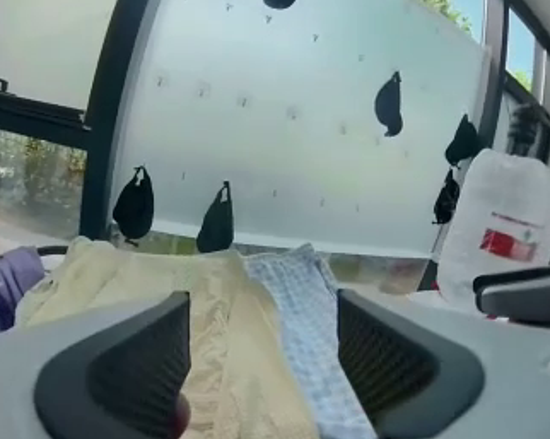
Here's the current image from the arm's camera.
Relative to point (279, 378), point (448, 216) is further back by 91 centimeters.
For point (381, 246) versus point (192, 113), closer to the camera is point (192, 113).
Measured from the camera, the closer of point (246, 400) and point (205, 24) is point (246, 400).
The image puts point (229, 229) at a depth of 95 centimeters.
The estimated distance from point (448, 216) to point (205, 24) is 146 centimeters.
